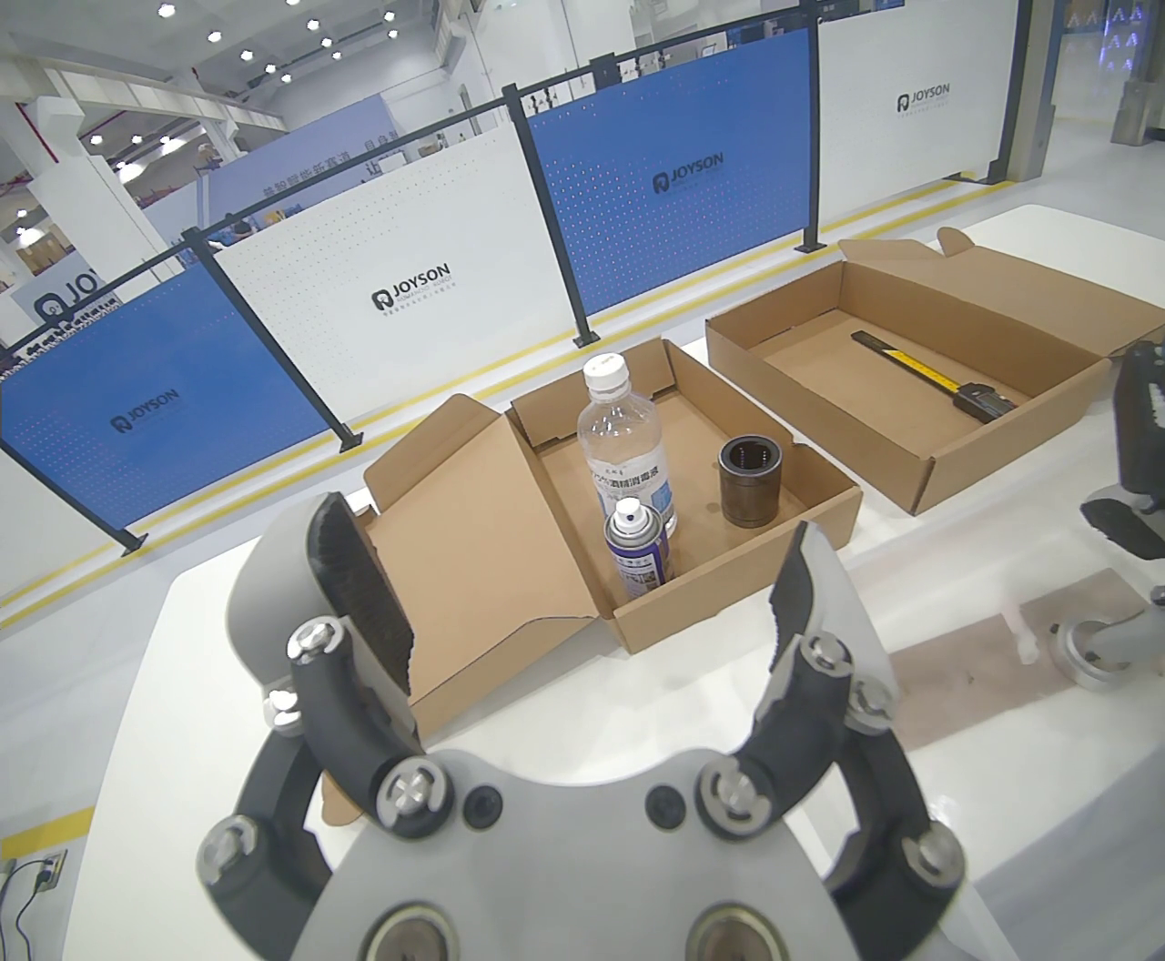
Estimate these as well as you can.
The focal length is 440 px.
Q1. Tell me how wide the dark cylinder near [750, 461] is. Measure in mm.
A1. 47 millimeters

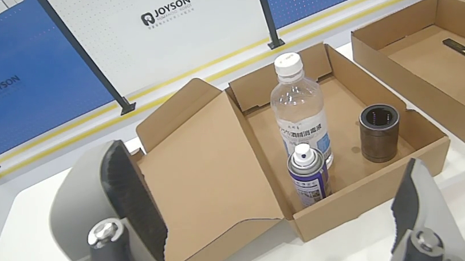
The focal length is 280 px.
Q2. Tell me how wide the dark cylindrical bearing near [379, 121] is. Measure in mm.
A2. 47 millimeters

